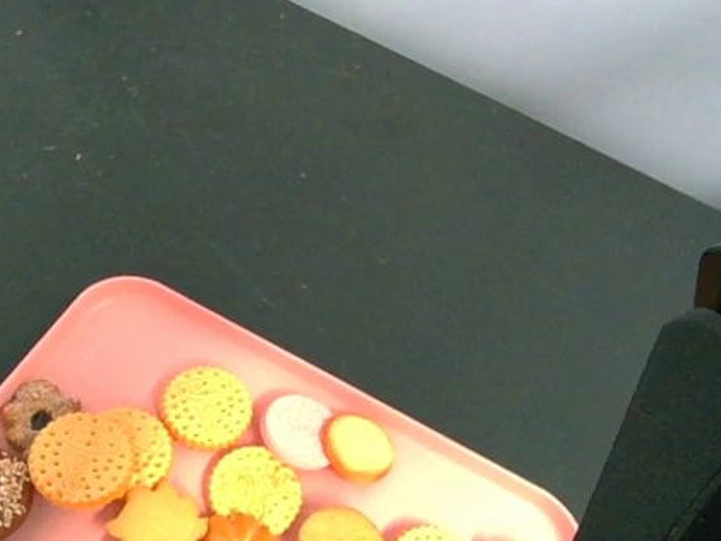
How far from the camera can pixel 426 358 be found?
1.508 feet

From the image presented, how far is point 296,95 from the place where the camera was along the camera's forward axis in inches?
22.80

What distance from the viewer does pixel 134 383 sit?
0.39m

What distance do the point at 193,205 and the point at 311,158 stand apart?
102 mm

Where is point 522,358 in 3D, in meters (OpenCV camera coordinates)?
(0.100, 0.055, 0.481)

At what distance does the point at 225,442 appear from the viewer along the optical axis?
37.1cm

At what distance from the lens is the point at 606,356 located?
0.51 meters

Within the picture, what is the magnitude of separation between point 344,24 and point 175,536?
53.0 centimetres

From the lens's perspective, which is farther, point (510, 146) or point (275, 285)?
point (510, 146)

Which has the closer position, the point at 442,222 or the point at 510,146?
the point at 442,222

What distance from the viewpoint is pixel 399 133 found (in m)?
0.58

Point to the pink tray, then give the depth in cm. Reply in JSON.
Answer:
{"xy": [105, 332], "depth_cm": 39.8}

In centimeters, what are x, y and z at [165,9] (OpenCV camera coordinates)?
(-15.9, -21.2, 59.7)

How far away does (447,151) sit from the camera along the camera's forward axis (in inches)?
23.17

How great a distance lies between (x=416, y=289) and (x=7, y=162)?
274 millimetres

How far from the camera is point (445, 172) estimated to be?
574 millimetres

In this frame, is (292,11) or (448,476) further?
(292,11)

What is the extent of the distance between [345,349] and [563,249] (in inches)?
7.87
